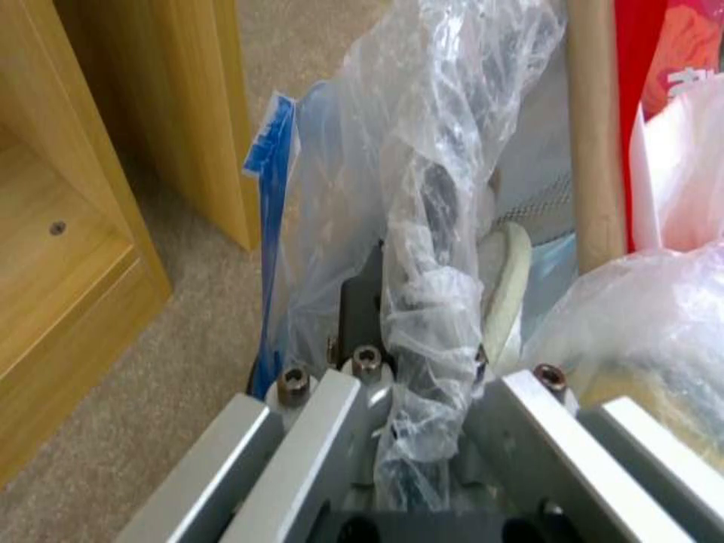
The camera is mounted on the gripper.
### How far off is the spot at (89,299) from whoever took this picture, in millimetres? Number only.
351

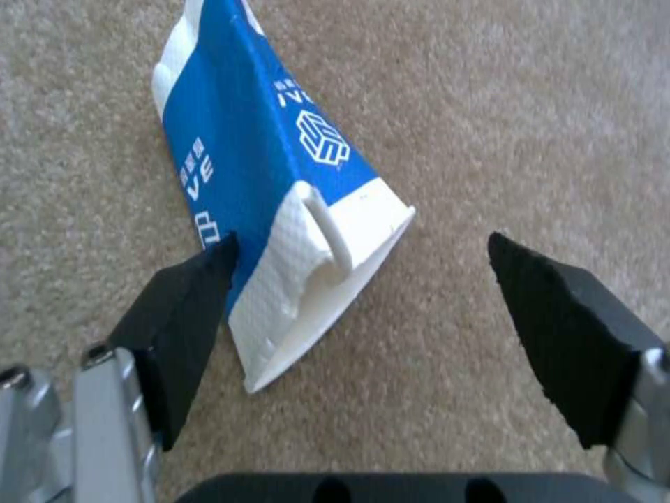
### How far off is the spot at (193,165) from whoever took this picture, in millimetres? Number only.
152

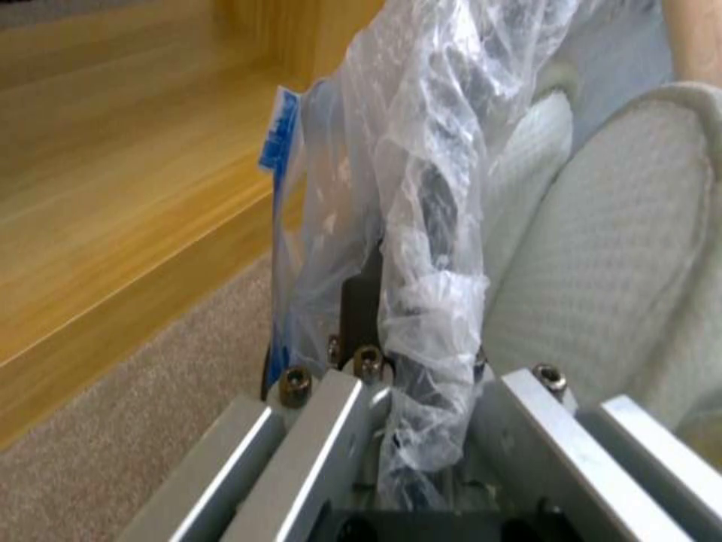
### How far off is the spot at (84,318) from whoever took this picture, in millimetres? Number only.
338

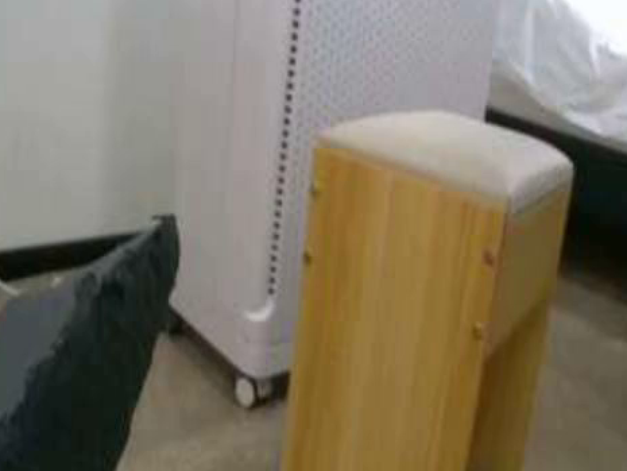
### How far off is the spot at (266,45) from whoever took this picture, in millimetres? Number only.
1030

